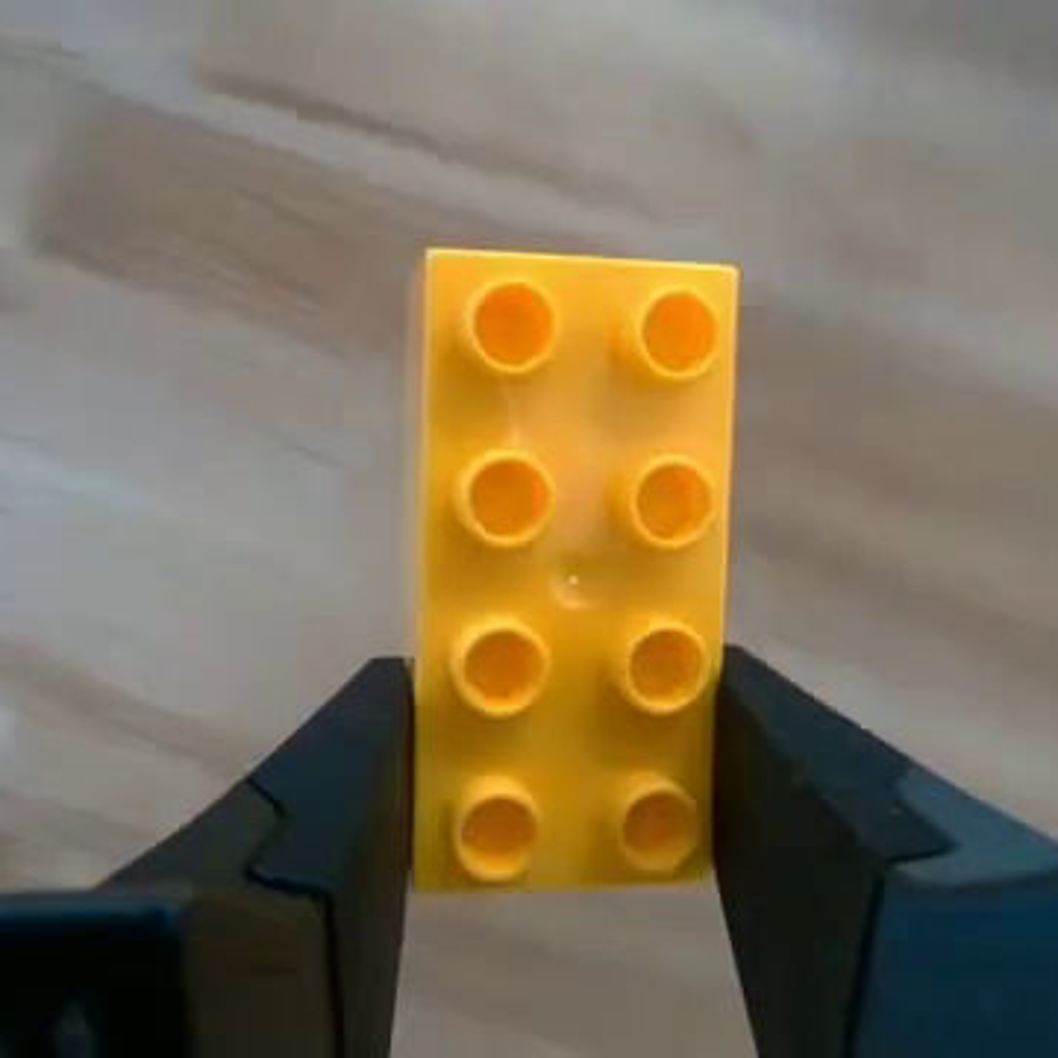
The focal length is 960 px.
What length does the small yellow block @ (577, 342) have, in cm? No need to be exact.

6 cm.

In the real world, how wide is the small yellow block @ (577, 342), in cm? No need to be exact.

3 cm.

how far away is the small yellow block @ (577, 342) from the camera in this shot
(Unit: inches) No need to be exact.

4 in.

